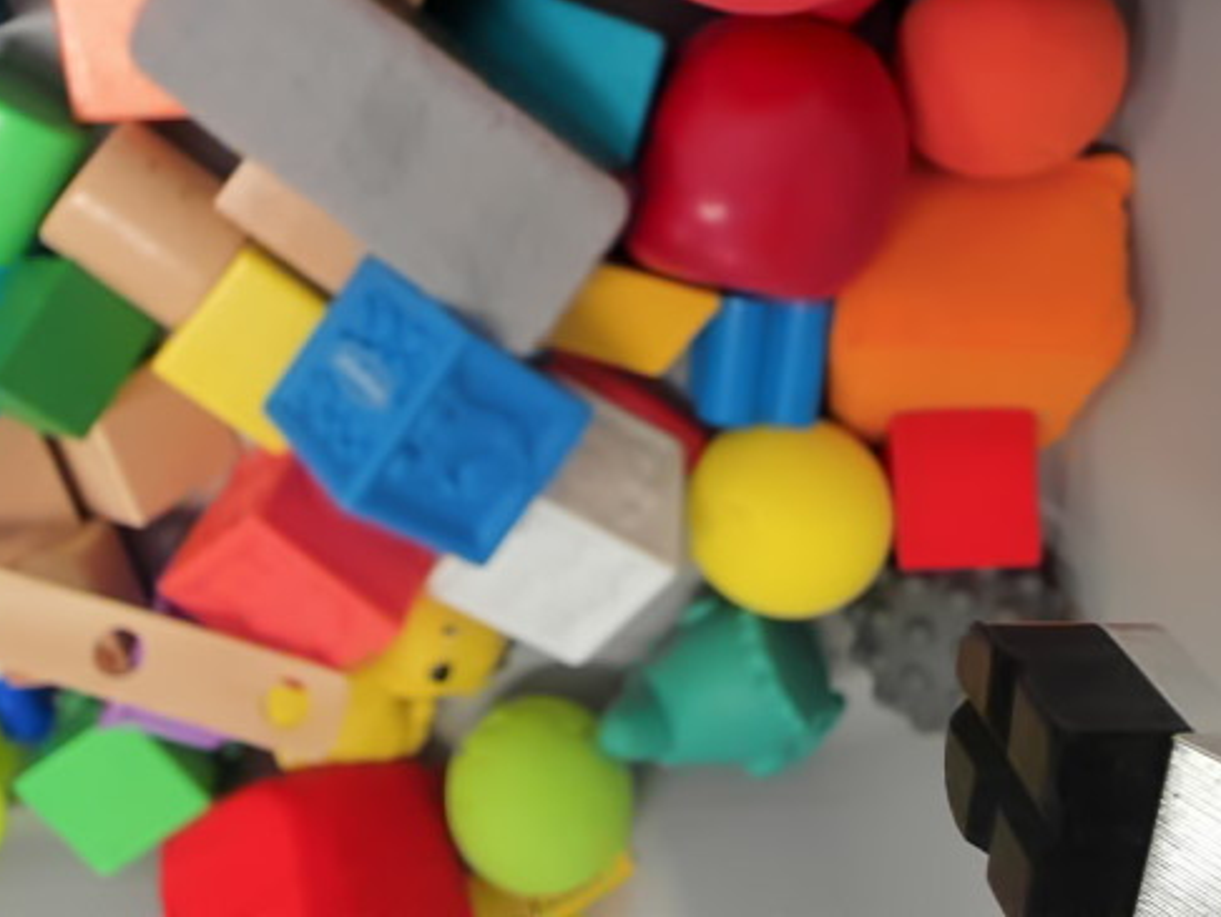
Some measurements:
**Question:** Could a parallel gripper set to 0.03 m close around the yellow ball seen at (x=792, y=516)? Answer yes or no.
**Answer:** no

